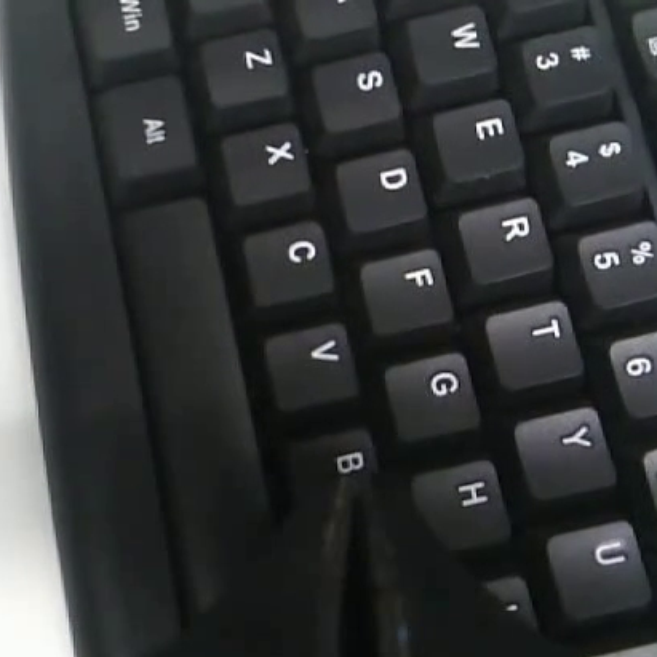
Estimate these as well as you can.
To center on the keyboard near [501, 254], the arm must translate right.
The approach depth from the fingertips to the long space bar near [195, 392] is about 2.5 centimeters.
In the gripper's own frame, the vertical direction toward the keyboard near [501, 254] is up.
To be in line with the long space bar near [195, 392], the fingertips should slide 2.7 centimeters to the left.
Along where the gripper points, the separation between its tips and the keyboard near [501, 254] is 3.4 centimeters.
